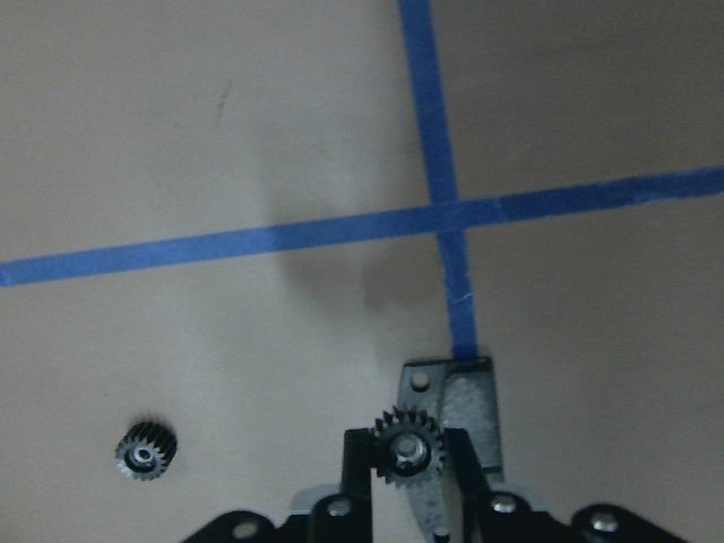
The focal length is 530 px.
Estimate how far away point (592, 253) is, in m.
0.19
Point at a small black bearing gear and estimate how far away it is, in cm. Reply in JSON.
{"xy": [147, 449], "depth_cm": 21.3}
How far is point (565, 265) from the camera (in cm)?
19.2
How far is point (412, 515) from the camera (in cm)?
22.7
